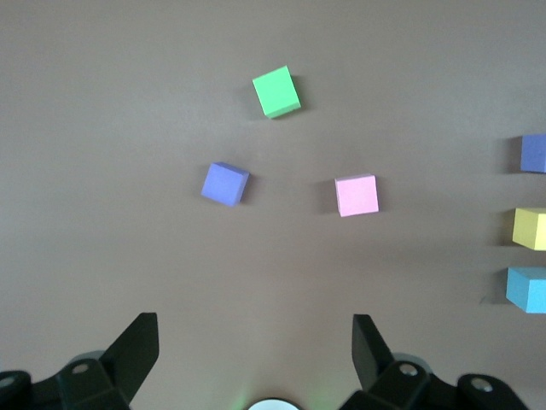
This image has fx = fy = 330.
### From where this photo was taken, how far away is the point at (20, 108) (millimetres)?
656 mm

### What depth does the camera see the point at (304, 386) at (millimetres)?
688 mm

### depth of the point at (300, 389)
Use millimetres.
690 mm

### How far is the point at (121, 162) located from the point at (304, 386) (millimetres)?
590 mm

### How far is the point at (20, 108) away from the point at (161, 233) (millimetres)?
376 mm

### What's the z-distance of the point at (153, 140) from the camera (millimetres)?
636 mm

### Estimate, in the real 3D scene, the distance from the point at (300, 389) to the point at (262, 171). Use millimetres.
462 mm

